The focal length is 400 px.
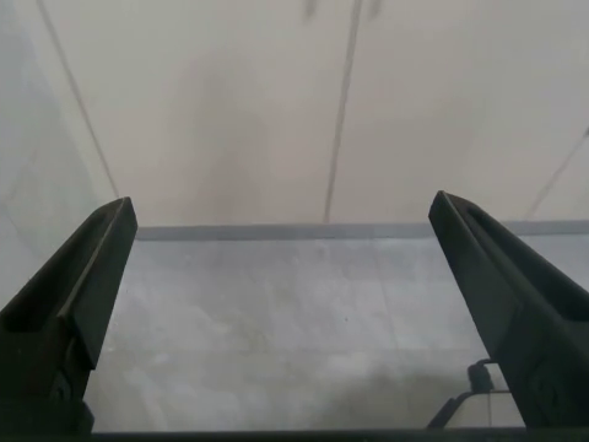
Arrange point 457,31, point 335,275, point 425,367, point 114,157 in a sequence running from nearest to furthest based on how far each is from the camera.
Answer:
1. point 457,31
2. point 114,157
3. point 425,367
4. point 335,275

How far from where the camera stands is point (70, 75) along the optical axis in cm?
52.3

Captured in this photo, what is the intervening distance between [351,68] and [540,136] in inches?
13.60

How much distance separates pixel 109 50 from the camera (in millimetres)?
504

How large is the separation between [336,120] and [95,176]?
41.3cm

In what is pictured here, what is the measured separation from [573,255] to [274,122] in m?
0.744

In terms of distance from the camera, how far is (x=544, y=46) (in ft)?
1.847

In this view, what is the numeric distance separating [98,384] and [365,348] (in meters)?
0.479

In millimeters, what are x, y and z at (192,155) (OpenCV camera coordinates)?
(-168, -107, 640)

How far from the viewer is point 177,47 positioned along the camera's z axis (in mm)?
509

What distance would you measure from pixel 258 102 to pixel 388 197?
1.018 feet

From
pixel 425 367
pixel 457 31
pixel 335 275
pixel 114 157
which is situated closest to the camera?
pixel 457 31

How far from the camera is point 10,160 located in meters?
0.465

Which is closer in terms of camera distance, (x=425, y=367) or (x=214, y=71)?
(x=214, y=71)

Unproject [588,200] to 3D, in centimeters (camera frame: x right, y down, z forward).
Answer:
(54.9, -3.8, 80.5)

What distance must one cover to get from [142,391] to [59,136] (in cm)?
44.0

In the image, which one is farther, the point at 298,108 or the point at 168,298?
the point at 168,298

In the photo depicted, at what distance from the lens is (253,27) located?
50.1cm

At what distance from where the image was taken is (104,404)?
64.4cm

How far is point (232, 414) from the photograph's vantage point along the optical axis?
2.153ft

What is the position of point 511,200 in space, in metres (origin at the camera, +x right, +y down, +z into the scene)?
(0.401, -0.038, 0.788)

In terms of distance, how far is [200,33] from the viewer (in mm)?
499
